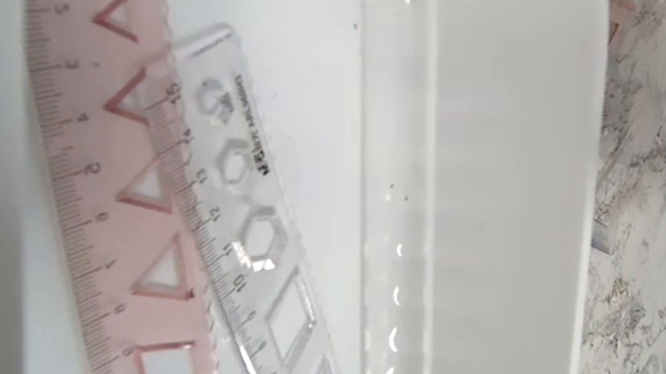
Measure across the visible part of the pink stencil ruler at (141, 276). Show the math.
Actual size ≈ 3.0 cm
Endpoints: (72, 288), (203, 267)
Size in the image = √((203 − 72)² + (288 − 267)²) = 133 px
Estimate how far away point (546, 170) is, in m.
0.190
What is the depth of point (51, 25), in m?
0.120
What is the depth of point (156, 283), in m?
0.145
